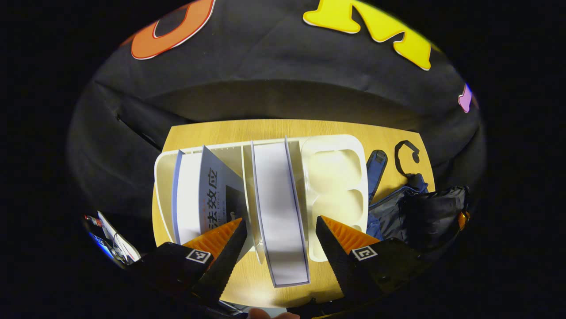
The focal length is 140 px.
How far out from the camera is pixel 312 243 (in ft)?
0.537

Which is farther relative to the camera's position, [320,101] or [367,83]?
[320,101]

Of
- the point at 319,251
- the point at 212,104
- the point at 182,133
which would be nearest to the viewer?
the point at 319,251

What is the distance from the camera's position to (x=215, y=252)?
7.4 centimetres

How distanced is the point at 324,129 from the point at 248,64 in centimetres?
30.7

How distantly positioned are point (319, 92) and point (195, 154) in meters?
0.320

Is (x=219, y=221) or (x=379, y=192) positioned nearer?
(x=219, y=221)

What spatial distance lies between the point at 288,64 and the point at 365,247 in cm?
34.0

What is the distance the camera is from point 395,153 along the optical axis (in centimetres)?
38.0

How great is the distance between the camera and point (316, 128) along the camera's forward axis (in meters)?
0.415

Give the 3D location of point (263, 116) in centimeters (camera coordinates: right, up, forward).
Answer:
(-5.7, 15.7, 40.8)

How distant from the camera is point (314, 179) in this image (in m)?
0.181

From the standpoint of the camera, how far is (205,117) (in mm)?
386

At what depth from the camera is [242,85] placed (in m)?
0.279

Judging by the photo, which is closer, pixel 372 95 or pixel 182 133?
pixel 372 95

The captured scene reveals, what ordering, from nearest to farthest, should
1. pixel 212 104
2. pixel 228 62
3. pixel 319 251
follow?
pixel 319 251, pixel 228 62, pixel 212 104

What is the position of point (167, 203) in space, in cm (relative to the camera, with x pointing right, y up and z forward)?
(-19.6, -8.1, 17.0)

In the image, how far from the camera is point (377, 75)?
22.0cm

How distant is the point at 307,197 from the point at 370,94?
35.3cm

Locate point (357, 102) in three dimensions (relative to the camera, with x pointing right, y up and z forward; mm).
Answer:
(216, 192, 325)

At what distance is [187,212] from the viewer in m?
0.095

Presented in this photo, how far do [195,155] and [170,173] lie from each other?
142mm

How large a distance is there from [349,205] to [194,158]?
21.1 centimetres
